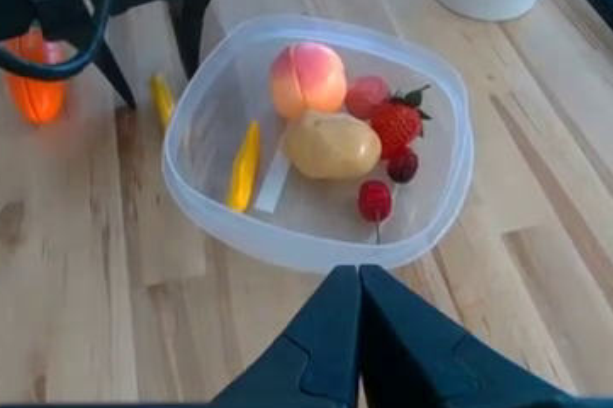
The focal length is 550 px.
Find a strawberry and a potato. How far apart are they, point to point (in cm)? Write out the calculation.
Strawberry: at (399, 123), depth ≈ 35.7 cm
Potato: at (333, 143), depth ≈ 33.8 cm
Difference in the image plane ≈ 4.6 cm
Depth difference = 35.7 − 33.8 = 1.9 cm
Straight-line distance = √(difference in the image plane² + depth difference²) = √(4.6² + 1.9²) = 5.0 cm
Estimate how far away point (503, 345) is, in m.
0.310
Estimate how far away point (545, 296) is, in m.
0.330
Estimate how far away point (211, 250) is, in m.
0.329
